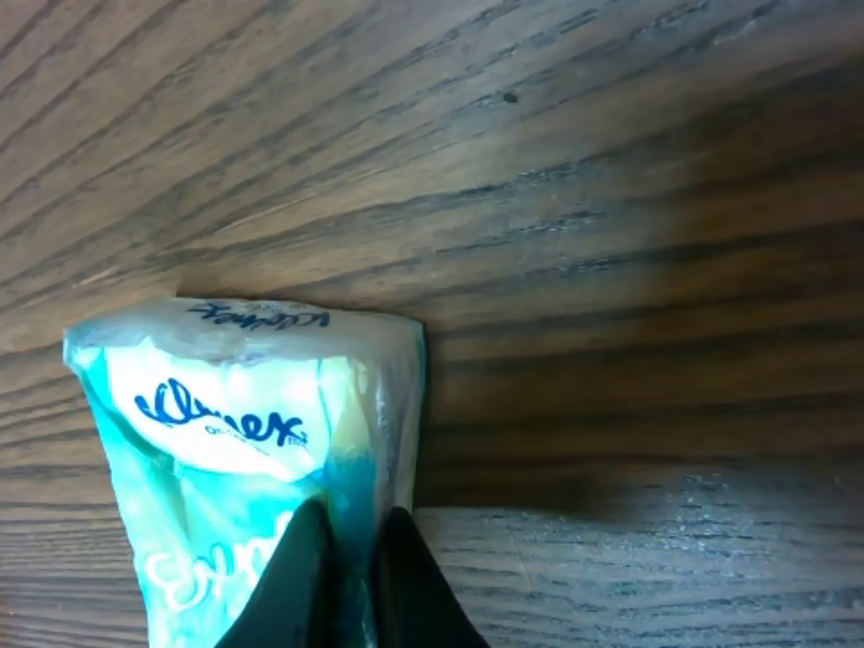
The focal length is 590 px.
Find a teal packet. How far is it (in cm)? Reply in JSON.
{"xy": [256, 395], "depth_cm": 8.1}
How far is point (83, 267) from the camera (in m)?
0.121
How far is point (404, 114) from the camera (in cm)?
8.4
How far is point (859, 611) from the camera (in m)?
0.079
